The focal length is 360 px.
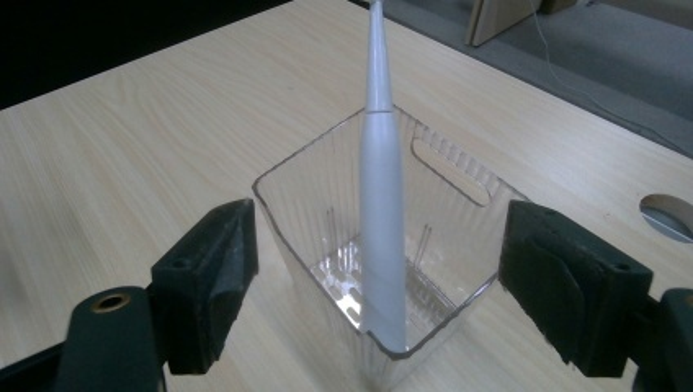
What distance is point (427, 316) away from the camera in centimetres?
23.8

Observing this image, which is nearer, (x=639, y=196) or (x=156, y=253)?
(x=156, y=253)

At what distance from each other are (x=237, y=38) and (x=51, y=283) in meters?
0.361

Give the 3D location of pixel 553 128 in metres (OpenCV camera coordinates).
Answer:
(0.210, -0.068, 0.357)

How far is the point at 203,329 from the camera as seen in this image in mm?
68

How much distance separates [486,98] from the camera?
0.388 m

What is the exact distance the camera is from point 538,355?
0.734ft

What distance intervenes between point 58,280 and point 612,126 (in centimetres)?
51.2

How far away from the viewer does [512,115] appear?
1.216 ft

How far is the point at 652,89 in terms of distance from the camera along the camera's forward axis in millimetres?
1448

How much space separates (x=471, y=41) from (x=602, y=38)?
64.5 cm

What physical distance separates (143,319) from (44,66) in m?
0.620

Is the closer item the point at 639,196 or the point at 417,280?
the point at 417,280

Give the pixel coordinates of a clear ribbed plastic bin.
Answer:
(316, 206)

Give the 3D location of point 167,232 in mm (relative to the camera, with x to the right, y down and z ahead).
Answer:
(-144, 30, 285)

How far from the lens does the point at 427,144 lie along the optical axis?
7.36 inches

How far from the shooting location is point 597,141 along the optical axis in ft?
1.133

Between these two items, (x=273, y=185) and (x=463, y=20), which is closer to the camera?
(x=273, y=185)
